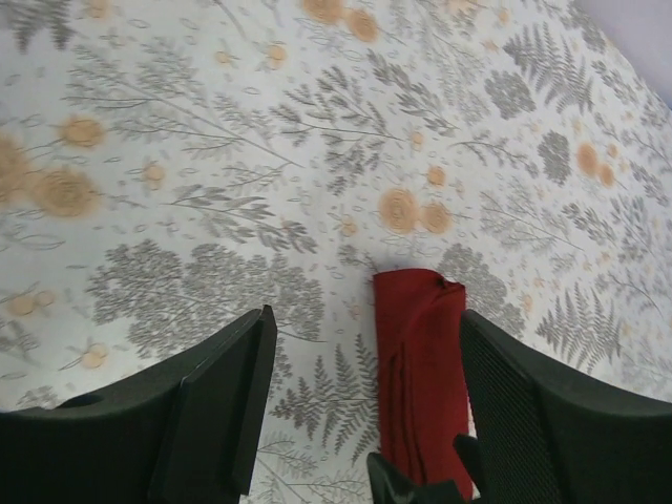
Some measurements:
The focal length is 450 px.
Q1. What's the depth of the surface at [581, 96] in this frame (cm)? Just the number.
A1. 51.9

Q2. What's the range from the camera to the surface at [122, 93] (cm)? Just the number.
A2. 29.5

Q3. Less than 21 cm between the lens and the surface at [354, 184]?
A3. no

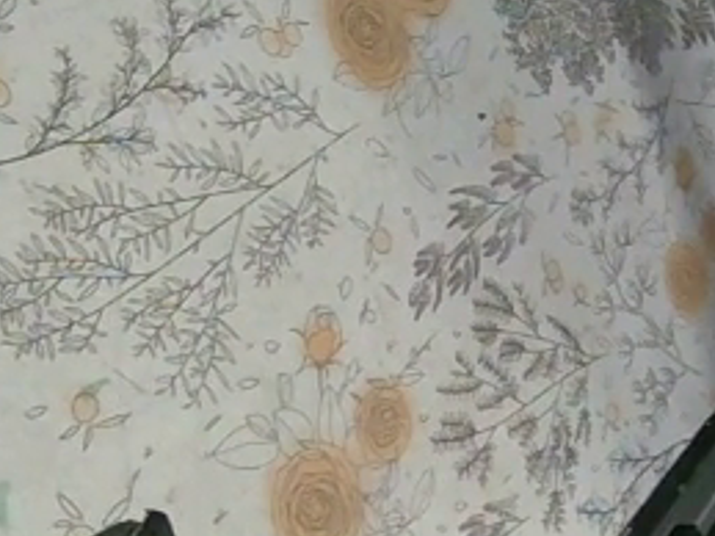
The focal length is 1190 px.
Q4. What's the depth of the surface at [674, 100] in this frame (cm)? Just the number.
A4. 58.6

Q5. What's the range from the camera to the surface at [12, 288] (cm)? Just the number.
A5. 33.0

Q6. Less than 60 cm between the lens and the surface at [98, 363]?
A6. yes

